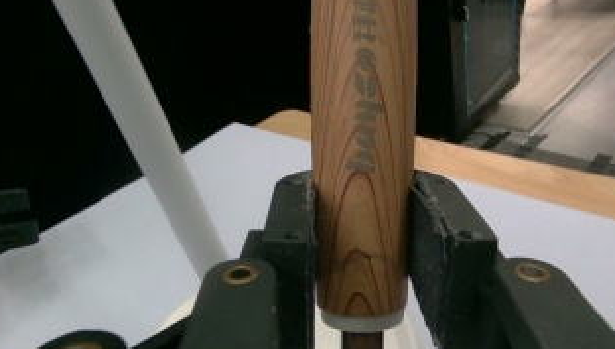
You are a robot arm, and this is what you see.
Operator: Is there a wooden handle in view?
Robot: Yes
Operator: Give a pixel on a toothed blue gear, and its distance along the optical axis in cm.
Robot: Not in frame
